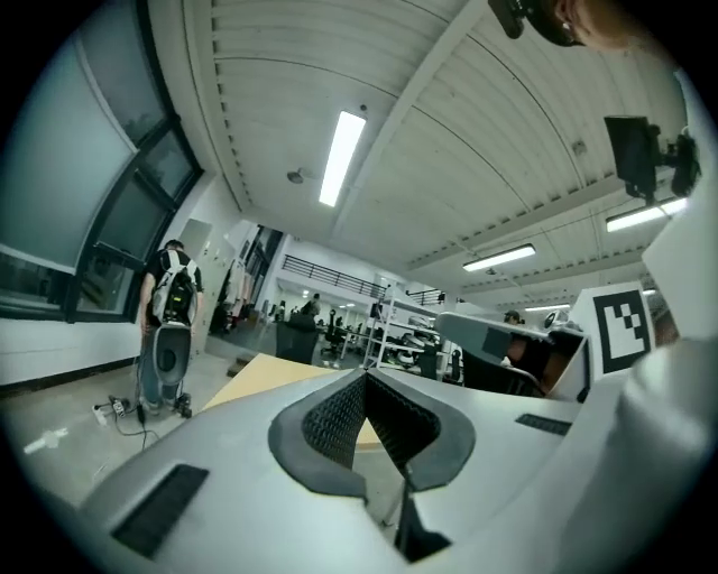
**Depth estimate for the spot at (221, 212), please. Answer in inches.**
around 84.0 inches

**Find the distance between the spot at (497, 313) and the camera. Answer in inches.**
around 192.5 inches

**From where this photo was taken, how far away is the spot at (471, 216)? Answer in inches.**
around 76.3 inches

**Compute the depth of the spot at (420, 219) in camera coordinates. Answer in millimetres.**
around 2308 millimetres

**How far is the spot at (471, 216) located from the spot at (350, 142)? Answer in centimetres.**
around 176.5 centimetres

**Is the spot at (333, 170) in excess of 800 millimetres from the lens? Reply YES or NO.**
YES

